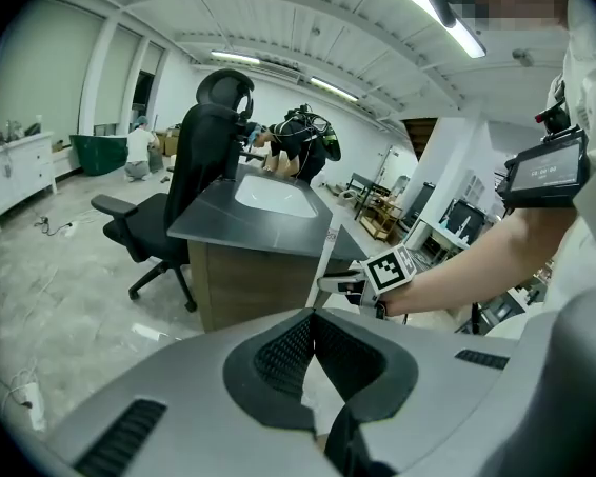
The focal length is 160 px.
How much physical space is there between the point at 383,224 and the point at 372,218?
0.442 m

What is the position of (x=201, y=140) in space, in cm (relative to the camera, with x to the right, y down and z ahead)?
(-31.5, -31.0, 42.4)

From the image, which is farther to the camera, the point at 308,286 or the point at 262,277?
the point at 308,286

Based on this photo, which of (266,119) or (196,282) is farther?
(266,119)

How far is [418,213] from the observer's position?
242.2 cm

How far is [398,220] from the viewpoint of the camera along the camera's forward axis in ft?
8.553

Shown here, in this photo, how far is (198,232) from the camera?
0.949 ft

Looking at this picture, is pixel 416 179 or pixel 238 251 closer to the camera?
pixel 238 251

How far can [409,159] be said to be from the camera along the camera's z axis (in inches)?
144.68

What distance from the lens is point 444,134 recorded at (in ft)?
6.228

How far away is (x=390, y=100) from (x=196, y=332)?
15.731ft

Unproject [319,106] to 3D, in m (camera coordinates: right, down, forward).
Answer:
(0.544, -3.653, 3.600)

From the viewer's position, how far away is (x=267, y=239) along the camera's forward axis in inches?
13.67

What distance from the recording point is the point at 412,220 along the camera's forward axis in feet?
8.228

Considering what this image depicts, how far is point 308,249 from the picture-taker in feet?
1.200

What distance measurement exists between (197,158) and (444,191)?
2.740 metres

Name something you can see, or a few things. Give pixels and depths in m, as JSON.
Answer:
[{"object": "counter", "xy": [258, 227], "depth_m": 0.372}, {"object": "black office chair", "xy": [199, 163], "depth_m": 0.507}]

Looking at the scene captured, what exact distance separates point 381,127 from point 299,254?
5.290 meters
